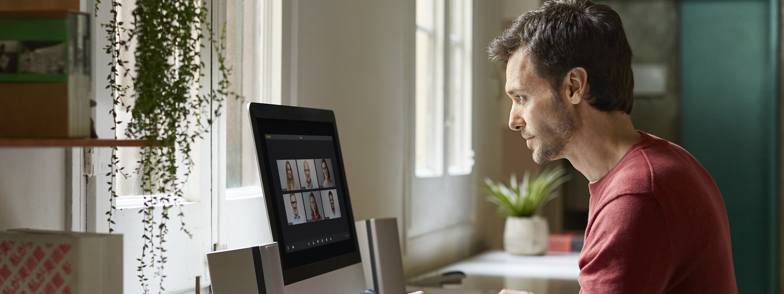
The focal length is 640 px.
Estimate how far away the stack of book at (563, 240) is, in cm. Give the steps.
Endpoints: (548, 240), (583, 241)
Physical size ≈ 20.6 cm
Size in pixels = √((583 - 548)² + (241 - 240)²) = 35 px
Distance = focal length · physical size / size in pixels = 640 · 20.6 / 35 = 376.7 cm
